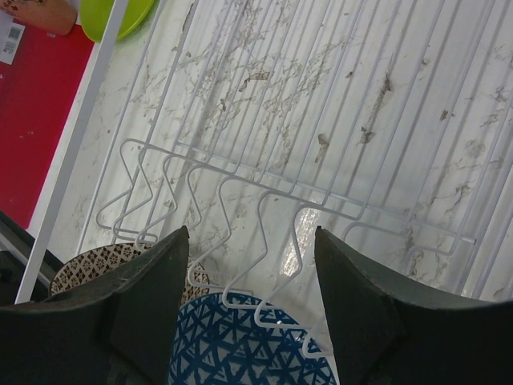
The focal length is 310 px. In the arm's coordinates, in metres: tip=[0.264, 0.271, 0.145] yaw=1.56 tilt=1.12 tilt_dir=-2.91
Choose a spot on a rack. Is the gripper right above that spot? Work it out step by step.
Rack: pixel (351, 116)
Spot straight below the gripper: (323, 244)
Offset right in the image ≈ 0.032 m
Offset up in the image ≈ 0.106 m
Image right, in the arm's axes = (cos(yaw), sin(yaw)) = (cos(1.56), sin(1.56)) = (0.011, 1.000)
Image up, in the arm's axes = (-sin(yaw), cos(yaw)) = (-1.000, 0.011)
Move = offset right × image right + offset up × image up = 0.032 × (0.011, 1.000) + 0.106 × (-1.000, 0.011) = (-0.106, 0.033) m
Goal = tip + move = (0.264, 0.271) + (-0.106, 0.033) = (0.158, 0.304) m
Length of the move = √((-0.106)² + 0.033²) = 0.111 m
Lined up (within 0.02 m)? 0.111 ≥ 0.02, so no
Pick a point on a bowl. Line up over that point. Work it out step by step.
Bowl: pixel (220, 345)
Spot straight below the gripper: (323, 244)
Offset right in the image ≈ -0.069 m
Offset up in the image ≈ -0.075 m
Image right, in the arm's axes = (cos(yaw), sin(yaw)) = (cos(1.56), sin(1.56)) = (0.011, 1.000)
Image up, in the arm's axes = (-sin(yaw), cos(yaw)) = (-1.000, 0.011)
Move = offset right × image right + offset up × image up = -0.069 × (0.011, 1.000) + (-0.075) × (-1.000, 0.011) = (0.074, -0.070) m
Goal = tip + move = (0.264, 0.271) + (0.074, -0.070) = (0.338, 0.201) m
Length of the move = √(0.074² + (-0.070)²) = 0.102 m
Lined up to begin with (within 0.02 m)? 0.102 ≥ 0.02, so no
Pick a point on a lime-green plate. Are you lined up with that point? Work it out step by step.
Lime-green plate: pixel (93, 19)
Spot straight below the gripper: (323, 244)
Offset right in the image ≈ -0.297 m
Offset up in the image ≈ 0.315 m
Image right, in the arm's axes = (cos(yaw), sin(yaw)) = (cos(1.56), sin(1.56)) = (0.011, 1.000)
Image up, in the arm's axes = (-sin(yaw), cos(yaw)) = (-1.000, 0.011)
Move = offset right × image right + offset up × image up = -0.297 × (0.011, 1.000) + 0.315 × (-1.000, 0.011) = (-0.318, -0.294) m
Goal = tip + move = (0.264, 0.271) + (-0.318, -0.294) = (-0.054, -0.023) m
Length of the move = √((-0.318)² + (-0.294)²) = 0.433 m
Lined up (within 0.02 m)? 0.433 ≥ 0.02, so no
